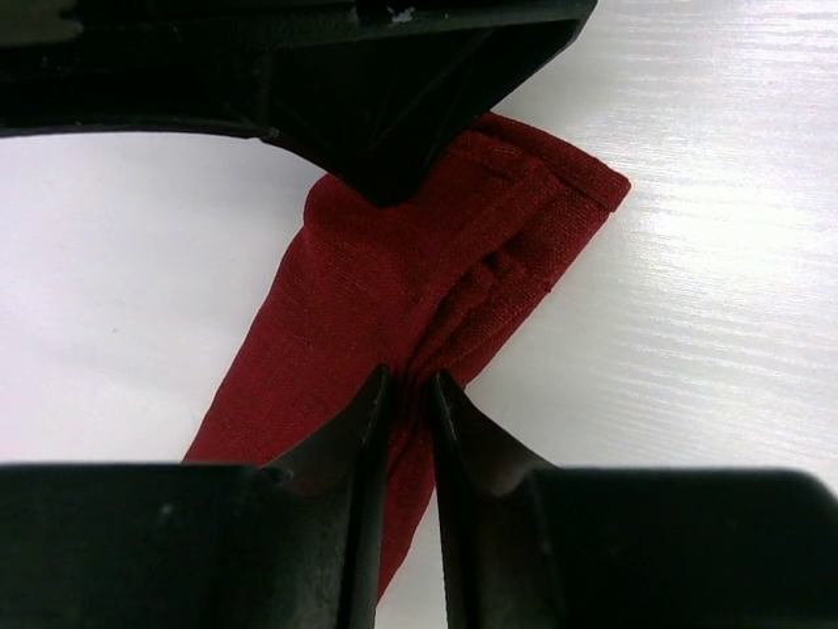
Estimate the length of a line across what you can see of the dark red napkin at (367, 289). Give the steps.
Actual size: about 7.4 cm
Endpoints: (298, 233), (476, 377)
Size in pixels = sqrt((476 - 298)^2 + (377 - 233)^2) = 229 px
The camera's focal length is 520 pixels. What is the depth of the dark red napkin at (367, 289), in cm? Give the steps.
Distance = focal length * actual size / size in pixels = 520 * 7.4 / 229 = 16.8 cm
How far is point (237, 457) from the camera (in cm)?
18.6
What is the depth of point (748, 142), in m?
0.140
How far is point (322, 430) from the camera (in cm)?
9.8
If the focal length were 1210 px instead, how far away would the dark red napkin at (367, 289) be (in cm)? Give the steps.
Distance = focal length * actual size / size in pixels = 1210 * 7.4 / 229 = 39.1 cm
